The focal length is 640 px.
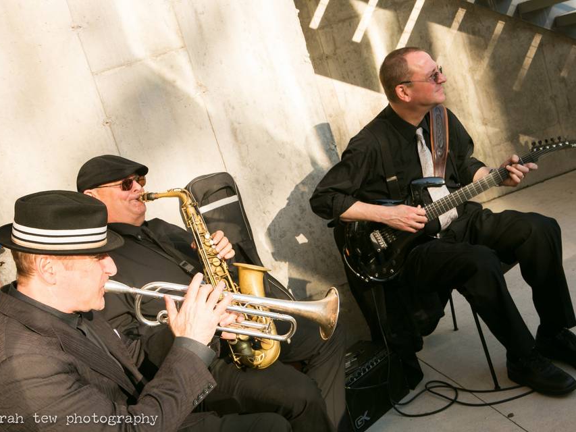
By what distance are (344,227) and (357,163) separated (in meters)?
0.35

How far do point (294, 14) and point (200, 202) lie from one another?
48.1 inches

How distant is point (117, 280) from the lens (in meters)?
2.74

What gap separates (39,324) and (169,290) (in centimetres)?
90

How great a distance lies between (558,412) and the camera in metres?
2.71

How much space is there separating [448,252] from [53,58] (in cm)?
222

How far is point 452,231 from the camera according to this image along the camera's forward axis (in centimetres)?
330

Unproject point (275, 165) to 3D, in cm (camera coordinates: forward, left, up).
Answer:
(370, 7, 29)

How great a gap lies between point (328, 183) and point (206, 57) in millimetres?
1012

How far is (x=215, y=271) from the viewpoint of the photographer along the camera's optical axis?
3.00 meters

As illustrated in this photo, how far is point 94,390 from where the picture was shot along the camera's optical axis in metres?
1.84

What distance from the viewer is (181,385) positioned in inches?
75.4

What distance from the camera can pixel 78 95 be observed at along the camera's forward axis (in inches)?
132

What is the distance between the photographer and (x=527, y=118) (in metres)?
6.08

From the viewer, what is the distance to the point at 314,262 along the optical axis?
12.5 feet

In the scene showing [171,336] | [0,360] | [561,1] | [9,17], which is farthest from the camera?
[561,1]

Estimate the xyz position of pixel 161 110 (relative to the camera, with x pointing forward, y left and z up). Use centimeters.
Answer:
(350, 70, 58)

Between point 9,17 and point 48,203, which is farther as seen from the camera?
point 9,17

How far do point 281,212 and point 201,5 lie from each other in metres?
1.25

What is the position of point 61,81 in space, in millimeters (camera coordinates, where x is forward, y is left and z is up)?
(3323, 1183, 705)

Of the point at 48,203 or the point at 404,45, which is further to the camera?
the point at 404,45

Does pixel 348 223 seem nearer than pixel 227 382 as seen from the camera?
No

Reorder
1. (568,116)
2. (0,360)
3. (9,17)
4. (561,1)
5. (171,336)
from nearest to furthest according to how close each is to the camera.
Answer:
(0,360) < (171,336) < (9,17) < (561,1) < (568,116)
